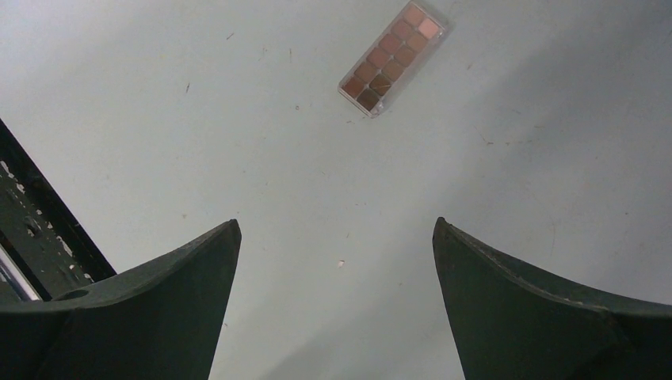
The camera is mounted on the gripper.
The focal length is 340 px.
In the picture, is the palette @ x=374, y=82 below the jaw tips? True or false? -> false
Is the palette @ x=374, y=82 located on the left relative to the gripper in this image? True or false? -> false
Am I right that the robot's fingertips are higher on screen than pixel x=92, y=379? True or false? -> true
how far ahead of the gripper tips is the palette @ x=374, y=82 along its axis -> 237 millimetres
